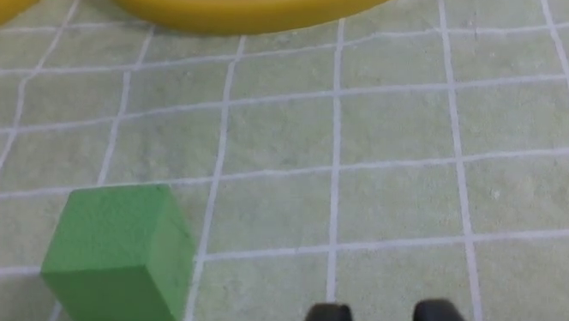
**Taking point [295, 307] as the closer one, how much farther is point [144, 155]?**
6.8cm

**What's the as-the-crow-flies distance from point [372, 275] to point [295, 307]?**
2.8cm

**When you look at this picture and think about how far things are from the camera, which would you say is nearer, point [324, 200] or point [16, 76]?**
point [324, 200]

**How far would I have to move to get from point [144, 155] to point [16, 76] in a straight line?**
9.6cm

